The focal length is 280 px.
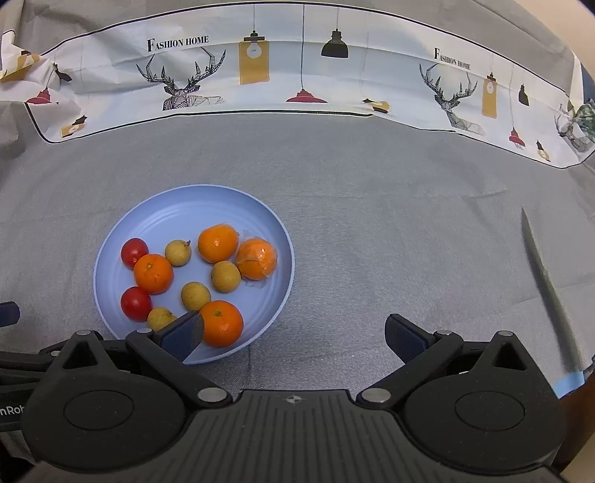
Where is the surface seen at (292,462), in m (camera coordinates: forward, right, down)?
(0.038, 0.000, 0.037)

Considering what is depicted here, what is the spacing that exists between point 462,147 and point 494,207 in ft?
0.574

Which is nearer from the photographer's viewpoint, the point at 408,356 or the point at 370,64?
the point at 408,356

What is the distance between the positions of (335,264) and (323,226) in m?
0.052

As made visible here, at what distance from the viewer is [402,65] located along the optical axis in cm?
49.7

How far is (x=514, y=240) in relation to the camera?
1.090 feet

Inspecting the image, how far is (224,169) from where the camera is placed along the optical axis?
355 mm

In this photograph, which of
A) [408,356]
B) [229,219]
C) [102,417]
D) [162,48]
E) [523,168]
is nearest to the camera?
[102,417]

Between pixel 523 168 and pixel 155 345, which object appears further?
pixel 523 168

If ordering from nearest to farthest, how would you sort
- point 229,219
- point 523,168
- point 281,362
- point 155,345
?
point 155,345
point 281,362
point 229,219
point 523,168

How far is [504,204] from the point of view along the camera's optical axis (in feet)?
1.228

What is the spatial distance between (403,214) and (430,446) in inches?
13.08

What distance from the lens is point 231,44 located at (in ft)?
1.449

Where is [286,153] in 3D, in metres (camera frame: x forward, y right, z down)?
(0.384, -0.012, -0.138)

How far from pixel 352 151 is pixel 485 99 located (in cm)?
52.6

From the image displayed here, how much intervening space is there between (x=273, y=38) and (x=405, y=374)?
602 mm

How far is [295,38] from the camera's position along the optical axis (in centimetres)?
44.9

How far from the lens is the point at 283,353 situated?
228mm

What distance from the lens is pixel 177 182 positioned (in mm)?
336

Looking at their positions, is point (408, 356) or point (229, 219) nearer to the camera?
point (408, 356)

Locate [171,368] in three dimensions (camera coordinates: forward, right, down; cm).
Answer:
(6.5, -3.4, 3.3)

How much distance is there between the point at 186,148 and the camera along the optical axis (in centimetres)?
37.3

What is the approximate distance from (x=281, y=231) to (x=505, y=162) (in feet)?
1.830
